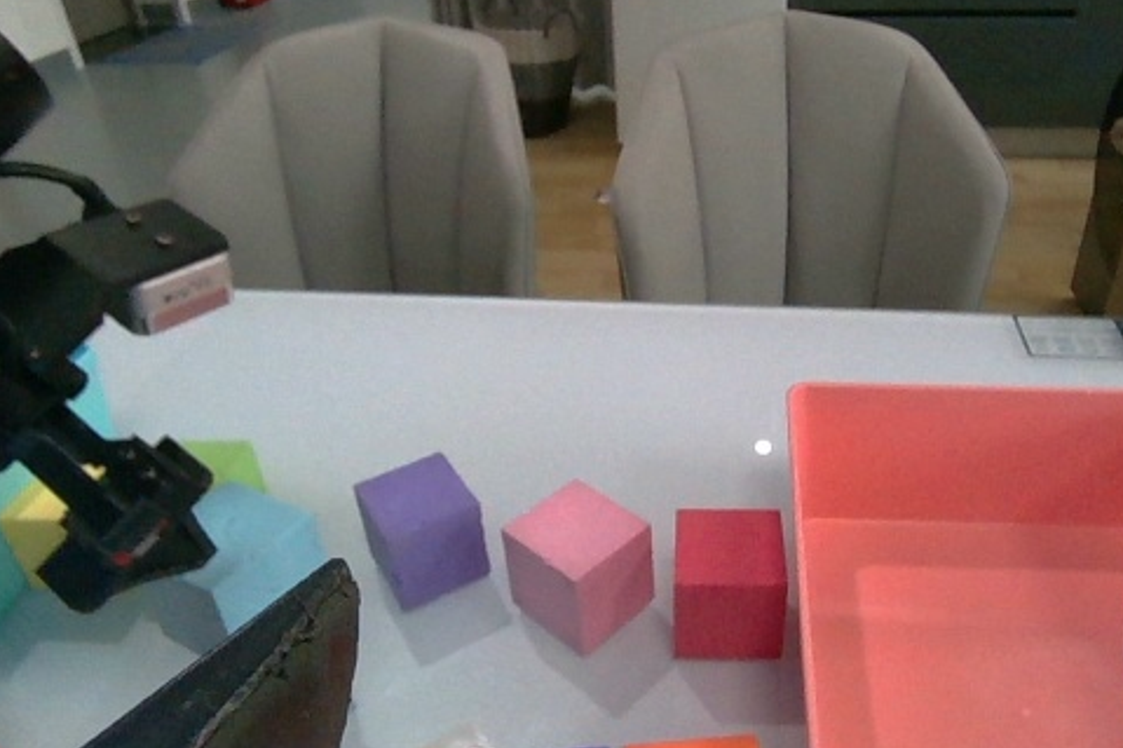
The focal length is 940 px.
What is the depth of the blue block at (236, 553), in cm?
47.8
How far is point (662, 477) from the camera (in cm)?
67.9
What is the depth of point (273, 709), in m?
0.080
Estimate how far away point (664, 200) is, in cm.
99.6
